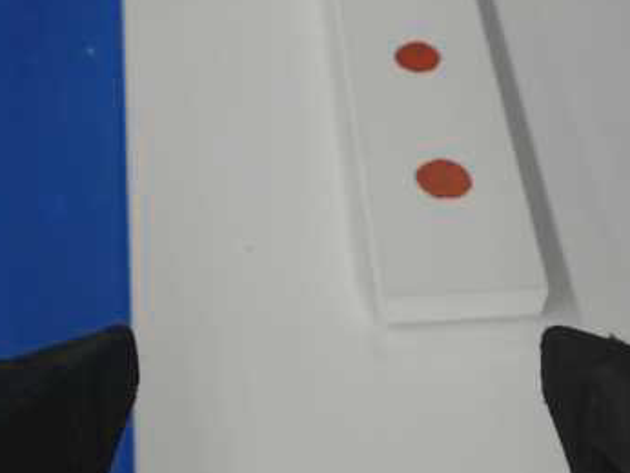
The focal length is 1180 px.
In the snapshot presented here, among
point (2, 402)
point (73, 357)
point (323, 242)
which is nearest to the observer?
point (2, 402)

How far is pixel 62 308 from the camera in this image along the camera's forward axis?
0.396 m

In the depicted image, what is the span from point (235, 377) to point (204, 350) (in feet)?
0.048

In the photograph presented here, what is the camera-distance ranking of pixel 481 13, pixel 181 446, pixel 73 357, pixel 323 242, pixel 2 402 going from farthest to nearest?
1. pixel 481 13
2. pixel 323 242
3. pixel 181 446
4. pixel 73 357
5. pixel 2 402

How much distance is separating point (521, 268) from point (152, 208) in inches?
5.18

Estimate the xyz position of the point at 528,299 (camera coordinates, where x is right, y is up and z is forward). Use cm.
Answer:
(7.1, -2.1, 39.2)

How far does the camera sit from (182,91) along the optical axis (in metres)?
0.459

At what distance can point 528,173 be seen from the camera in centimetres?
43.7

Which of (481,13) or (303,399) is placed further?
(481,13)

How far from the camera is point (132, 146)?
17.36 inches

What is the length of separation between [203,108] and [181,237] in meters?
0.063

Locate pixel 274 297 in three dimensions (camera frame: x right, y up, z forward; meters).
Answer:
(-0.014, -0.021, 0.399)

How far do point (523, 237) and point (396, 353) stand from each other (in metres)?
0.059

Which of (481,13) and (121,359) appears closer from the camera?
(121,359)

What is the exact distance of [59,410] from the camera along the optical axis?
12.8 centimetres

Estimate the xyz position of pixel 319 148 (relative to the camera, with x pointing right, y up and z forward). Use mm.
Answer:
(2, 33, 442)

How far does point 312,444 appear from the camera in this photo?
0.366 m

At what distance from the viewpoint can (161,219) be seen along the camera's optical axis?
1.375 ft

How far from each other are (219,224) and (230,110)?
56 millimetres

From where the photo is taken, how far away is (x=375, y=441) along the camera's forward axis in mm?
367

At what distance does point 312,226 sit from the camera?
1.374 feet

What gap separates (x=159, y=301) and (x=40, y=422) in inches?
10.86

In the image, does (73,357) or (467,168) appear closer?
(73,357)
